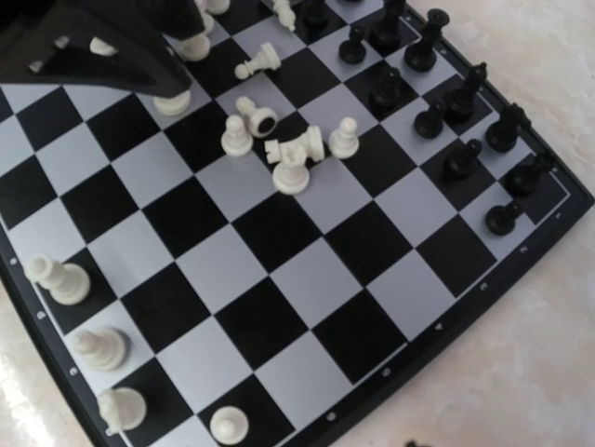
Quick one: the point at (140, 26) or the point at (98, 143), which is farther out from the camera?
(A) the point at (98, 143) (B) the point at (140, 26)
A
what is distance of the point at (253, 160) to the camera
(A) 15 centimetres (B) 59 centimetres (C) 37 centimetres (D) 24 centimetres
D
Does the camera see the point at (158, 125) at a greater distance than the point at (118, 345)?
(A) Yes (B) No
A
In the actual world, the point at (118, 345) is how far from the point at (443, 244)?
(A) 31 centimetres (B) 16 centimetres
B
